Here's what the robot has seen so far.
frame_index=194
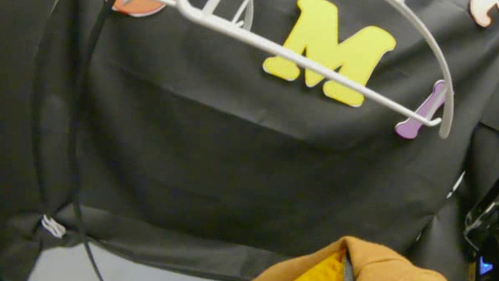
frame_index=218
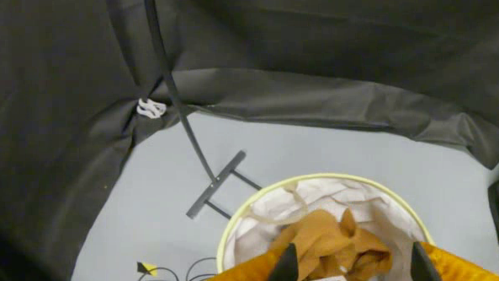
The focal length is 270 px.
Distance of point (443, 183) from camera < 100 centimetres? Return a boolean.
True
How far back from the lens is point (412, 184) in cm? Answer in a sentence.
Point (412, 184) is at a depth of 74.6 centimetres.
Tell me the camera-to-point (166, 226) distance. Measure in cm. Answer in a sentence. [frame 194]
Point (166, 226) appears at a camera distance of 93.7 centimetres.
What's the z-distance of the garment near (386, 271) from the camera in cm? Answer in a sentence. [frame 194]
The z-distance from the camera to the garment near (386, 271) is 9.1 centimetres.
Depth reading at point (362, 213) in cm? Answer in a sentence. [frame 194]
The camera sees point (362, 213) at a depth of 86.1 centimetres.
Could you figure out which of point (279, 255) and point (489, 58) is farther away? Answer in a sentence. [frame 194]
Between point (279, 255) and point (489, 58), the object deeper in the scene is point (279, 255).
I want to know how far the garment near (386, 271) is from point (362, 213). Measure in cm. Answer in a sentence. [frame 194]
The estimated distance from point (362, 213) to the garment near (386, 271) is 87.1 centimetres.
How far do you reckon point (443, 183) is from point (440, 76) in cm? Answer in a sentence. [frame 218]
The direct distance between point (443, 183) and point (440, 76) works out to 41.6 centimetres.
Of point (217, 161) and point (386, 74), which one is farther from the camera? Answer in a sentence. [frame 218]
Between point (386, 74) and point (217, 161), the greater distance from the camera belongs to point (217, 161).
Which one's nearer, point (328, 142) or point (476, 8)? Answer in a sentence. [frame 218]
Of the two, point (328, 142) and point (476, 8), the one nearest the camera is point (476, 8).
